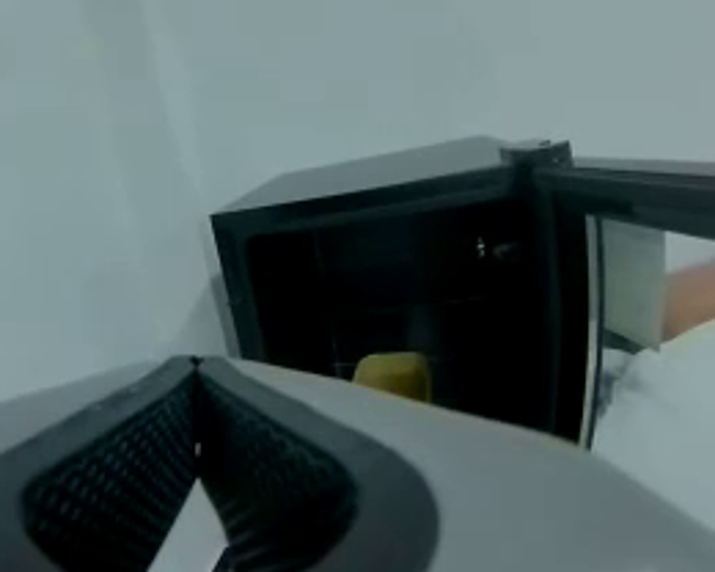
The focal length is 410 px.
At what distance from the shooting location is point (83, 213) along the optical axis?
0.663m

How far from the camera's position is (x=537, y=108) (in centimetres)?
73.2

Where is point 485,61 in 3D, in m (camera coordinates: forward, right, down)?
(0.703, 0.251, -0.377)

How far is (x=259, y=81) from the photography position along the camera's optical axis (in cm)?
71.8

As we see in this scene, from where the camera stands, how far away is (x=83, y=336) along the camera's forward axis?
670 mm

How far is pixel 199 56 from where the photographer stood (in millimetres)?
693

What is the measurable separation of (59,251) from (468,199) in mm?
655

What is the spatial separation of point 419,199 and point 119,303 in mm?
632

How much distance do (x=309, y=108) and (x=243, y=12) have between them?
0.235 metres

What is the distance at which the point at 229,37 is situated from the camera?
0.682m

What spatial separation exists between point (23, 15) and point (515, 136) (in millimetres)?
960

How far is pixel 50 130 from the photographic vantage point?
573 mm

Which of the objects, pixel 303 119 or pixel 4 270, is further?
pixel 303 119

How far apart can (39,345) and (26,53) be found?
54.4 cm

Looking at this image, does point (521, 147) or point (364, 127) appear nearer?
point (521, 147)

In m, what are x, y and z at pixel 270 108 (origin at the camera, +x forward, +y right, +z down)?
(0.741, -0.152, -0.336)

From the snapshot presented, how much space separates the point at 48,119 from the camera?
0.564 m

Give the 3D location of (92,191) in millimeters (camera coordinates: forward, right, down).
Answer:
(681, -507, -167)

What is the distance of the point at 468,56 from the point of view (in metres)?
0.700

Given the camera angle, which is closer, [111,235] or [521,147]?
[521,147]

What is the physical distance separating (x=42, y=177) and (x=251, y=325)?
46.9 cm
